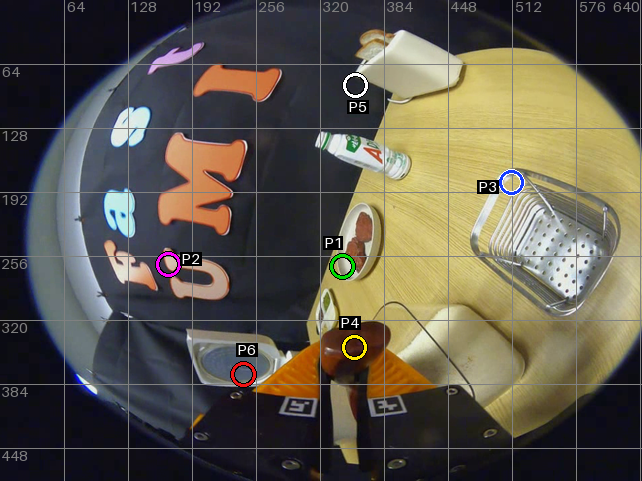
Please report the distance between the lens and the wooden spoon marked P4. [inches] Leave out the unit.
3.3

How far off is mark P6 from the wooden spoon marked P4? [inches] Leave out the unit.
26.7

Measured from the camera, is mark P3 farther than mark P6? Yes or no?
no

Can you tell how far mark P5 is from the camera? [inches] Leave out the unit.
21.2

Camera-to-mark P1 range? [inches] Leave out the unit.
23.9

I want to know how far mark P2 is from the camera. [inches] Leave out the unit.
30.8

